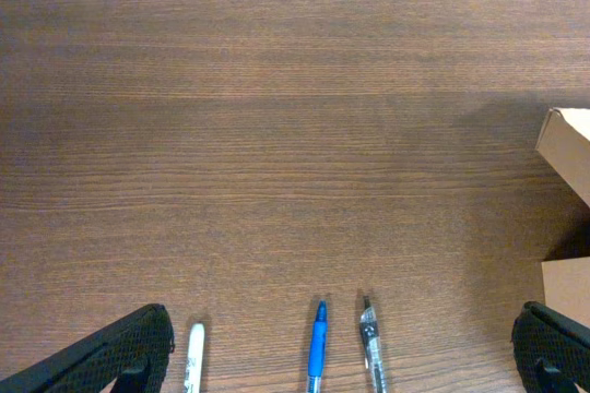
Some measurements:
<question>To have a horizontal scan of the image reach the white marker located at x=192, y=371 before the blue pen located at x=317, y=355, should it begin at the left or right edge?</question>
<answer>left</answer>
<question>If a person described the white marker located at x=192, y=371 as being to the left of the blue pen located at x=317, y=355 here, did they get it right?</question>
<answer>yes</answer>
